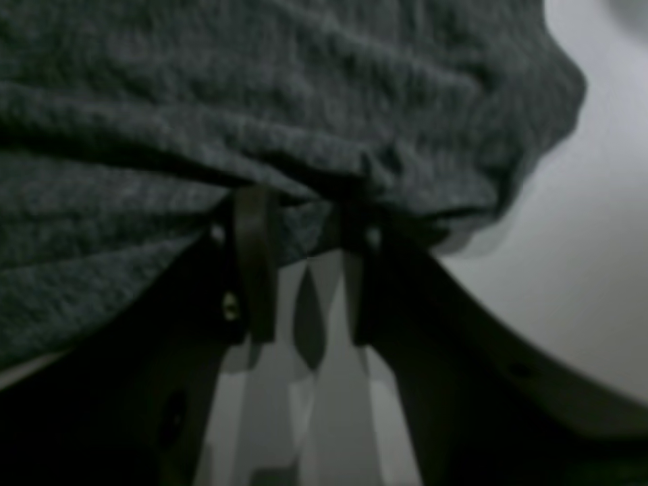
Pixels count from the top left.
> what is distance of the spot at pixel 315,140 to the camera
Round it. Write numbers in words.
ten centimetres
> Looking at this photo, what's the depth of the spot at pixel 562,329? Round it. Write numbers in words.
eleven centimetres
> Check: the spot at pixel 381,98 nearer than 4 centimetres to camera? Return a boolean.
false
